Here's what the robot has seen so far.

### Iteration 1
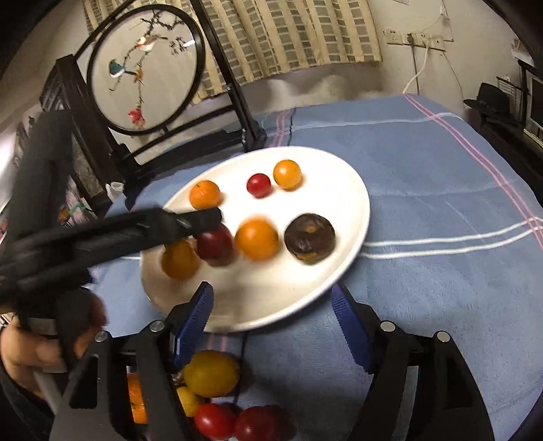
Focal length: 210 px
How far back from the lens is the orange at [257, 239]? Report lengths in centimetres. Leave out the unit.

17.2

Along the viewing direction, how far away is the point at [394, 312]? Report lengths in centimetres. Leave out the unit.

12.6

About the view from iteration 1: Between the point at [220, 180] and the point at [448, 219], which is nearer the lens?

point at [448, 219]


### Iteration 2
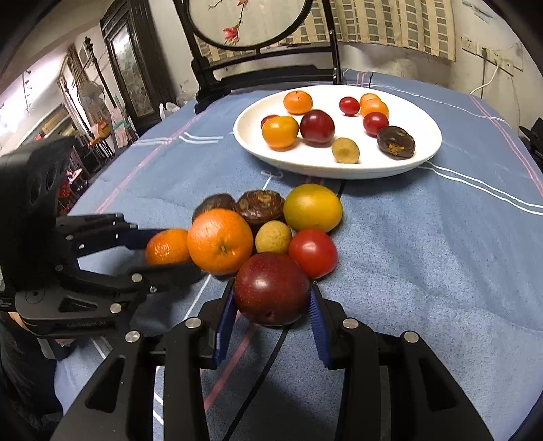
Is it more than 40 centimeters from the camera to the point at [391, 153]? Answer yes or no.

no

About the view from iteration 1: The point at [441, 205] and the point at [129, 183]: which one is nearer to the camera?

point at [441, 205]

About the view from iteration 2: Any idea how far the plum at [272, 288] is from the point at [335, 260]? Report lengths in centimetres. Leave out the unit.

4.9

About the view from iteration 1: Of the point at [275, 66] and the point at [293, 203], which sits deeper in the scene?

point at [275, 66]

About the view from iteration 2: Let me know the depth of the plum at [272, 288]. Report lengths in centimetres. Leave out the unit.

9.5

